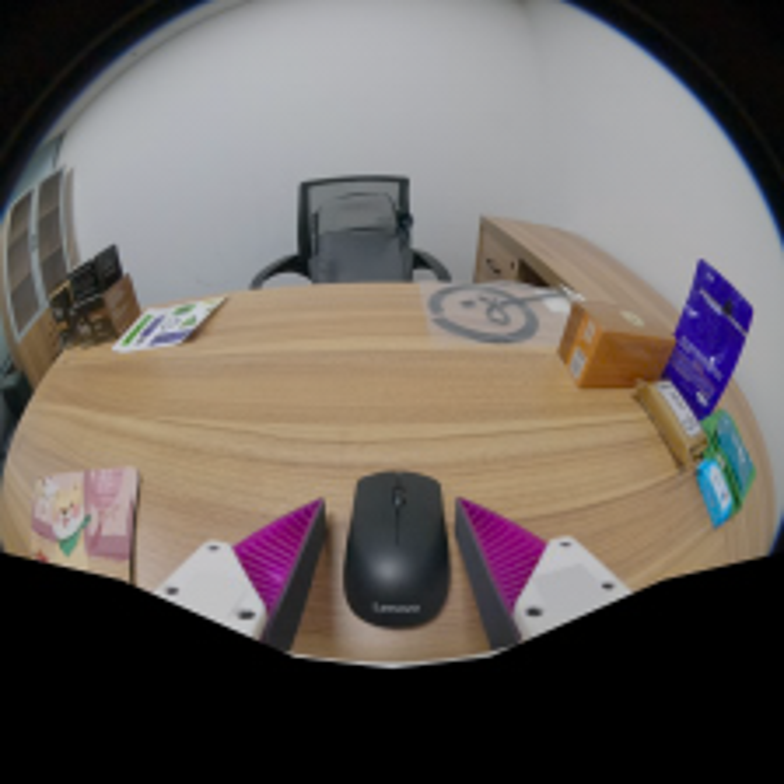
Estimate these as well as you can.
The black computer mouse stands 3.0 cm high.
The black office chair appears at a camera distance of 91.5 cm.
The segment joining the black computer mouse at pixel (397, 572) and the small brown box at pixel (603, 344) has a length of 27.7 cm.
